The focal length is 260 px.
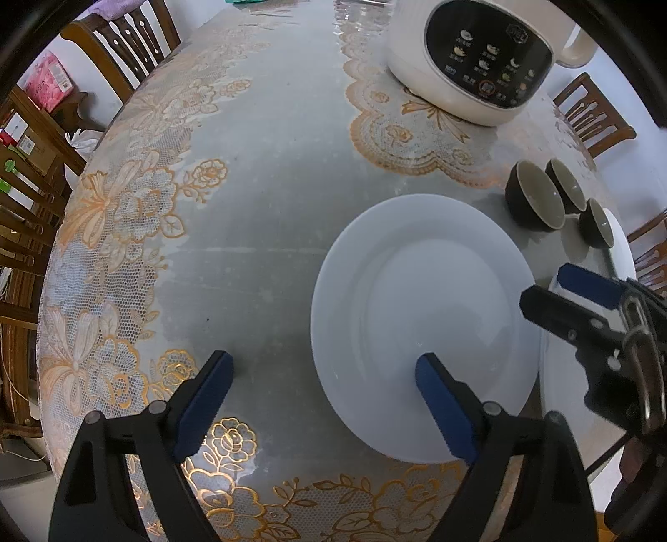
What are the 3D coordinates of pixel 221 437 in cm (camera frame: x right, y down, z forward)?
(-5.1, 7.8, 10.7)

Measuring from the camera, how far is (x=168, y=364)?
0.374ft

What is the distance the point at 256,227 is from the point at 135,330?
94 mm

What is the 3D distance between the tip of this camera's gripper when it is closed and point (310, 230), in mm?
65

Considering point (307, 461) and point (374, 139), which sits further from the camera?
point (374, 139)

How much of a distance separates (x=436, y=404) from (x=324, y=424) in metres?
0.056

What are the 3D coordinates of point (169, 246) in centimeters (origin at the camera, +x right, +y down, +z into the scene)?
(-9.1, -2.2, 13.1)

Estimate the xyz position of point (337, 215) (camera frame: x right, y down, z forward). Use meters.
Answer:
(0.009, -0.039, 0.143)

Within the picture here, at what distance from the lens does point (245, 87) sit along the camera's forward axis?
0.176 m

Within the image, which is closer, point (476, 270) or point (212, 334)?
point (212, 334)

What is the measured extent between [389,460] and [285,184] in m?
0.169

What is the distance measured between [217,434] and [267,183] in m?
0.146

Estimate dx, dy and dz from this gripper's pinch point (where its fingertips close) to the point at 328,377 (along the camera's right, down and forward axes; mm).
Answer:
(3, 6, -24)

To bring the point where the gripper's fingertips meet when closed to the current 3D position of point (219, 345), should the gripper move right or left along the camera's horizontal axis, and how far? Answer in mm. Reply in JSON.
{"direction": "left", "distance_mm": 52}

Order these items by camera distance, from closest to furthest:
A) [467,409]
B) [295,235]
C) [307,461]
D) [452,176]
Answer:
1. [467,409]
2. [307,461]
3. [295,235]
4. [452,176]

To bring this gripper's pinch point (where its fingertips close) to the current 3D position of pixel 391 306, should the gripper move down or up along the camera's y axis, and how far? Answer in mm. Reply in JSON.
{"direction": "up", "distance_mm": 23}

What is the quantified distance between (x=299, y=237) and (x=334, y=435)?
0.349ft

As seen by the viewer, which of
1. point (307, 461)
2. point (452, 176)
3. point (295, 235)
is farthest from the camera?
point (452, 176)

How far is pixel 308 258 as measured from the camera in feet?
0.442

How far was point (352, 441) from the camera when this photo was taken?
0.365 feet

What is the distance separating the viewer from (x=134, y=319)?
4.65 inches

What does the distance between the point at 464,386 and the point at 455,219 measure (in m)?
0.101

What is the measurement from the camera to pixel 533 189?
0.498 feet

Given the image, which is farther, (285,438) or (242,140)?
(242,140)

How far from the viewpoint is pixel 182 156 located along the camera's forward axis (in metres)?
0.150

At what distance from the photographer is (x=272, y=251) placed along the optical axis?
13.4 cm

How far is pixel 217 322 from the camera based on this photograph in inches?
4.81
